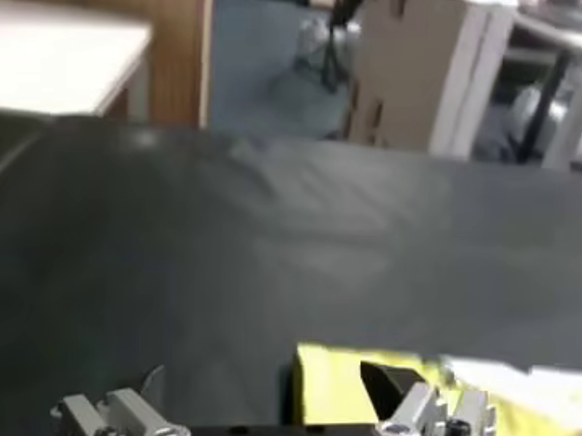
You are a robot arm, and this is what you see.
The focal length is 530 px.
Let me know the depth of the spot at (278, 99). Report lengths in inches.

137.1 in.

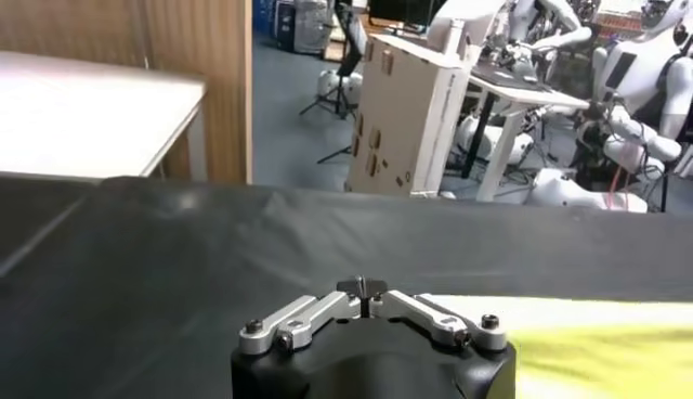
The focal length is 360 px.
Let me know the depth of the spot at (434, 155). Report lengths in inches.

46.5 in.

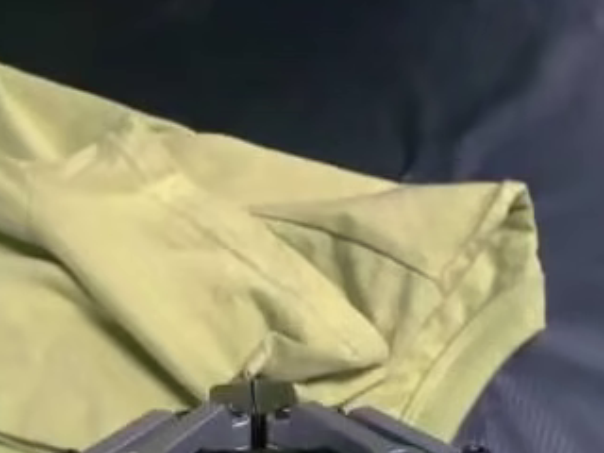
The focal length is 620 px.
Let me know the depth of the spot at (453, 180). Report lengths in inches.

12.4 in.

